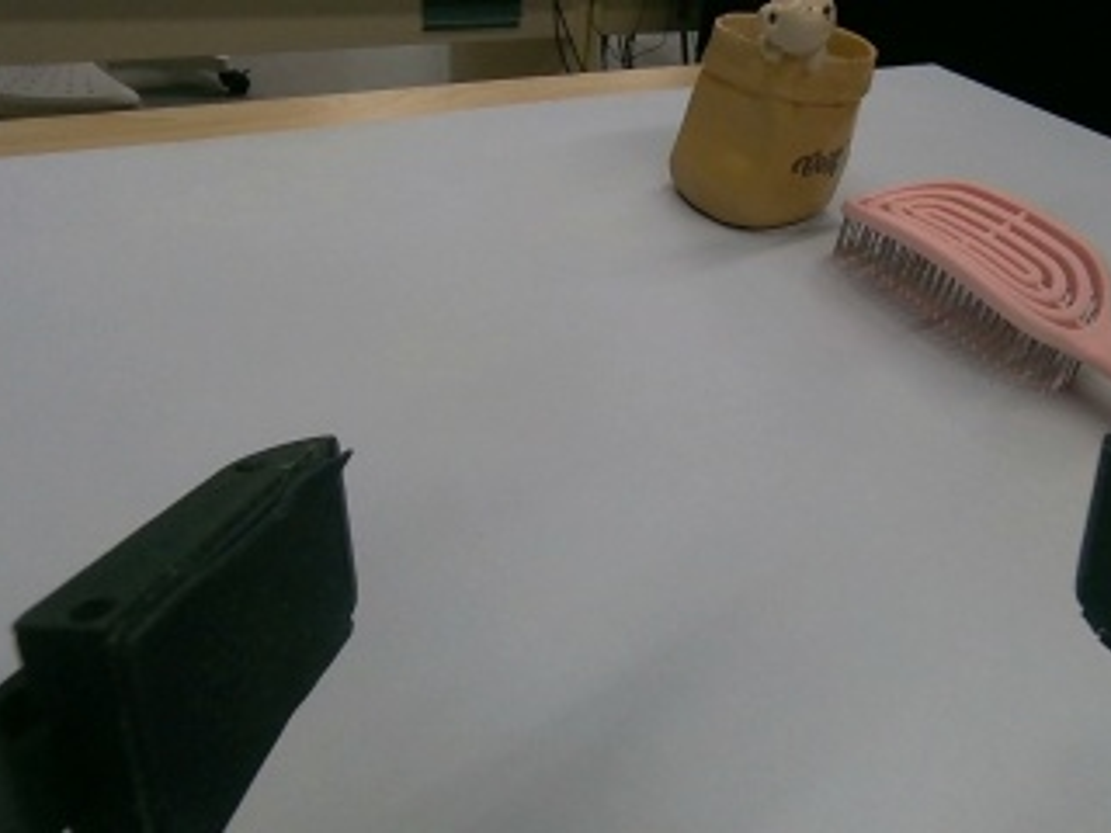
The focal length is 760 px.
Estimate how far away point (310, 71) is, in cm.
198.3
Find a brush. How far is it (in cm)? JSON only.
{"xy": [963, 251], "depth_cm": 29.1}
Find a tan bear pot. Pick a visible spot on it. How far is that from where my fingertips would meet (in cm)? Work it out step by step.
Where the fingertips would meet: at (700, 467), depth ~ 11.4 cm
Tan bear pot: at (762, 154), depth ~ 32.8 cm
Forward = object depth - fingertip depth = 32.8 - 11.4 = 21.4 cm
Right of the fingertips ~ 4.5 cm
Down from the fingertips ~ -12.2 cm
Straight-line distance = sqrt(forward**2 + right**2 + down**2) = sqrt(21.4**2 + 4.5**2 + (-12.2)**2) = 25.0 cm
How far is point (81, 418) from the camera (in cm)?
20.4
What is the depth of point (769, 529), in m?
0.211
